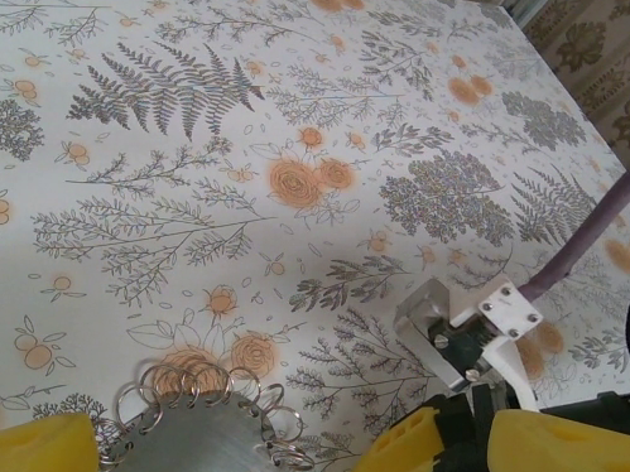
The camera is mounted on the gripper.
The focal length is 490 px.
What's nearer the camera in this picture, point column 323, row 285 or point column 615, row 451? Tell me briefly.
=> Point column 615, row 451 is nearer the lens.
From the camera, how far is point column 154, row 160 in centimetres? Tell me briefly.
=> Maybe 33.1 centimetres.
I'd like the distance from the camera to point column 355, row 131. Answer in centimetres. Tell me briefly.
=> Estimated at 44.2 centimetres.
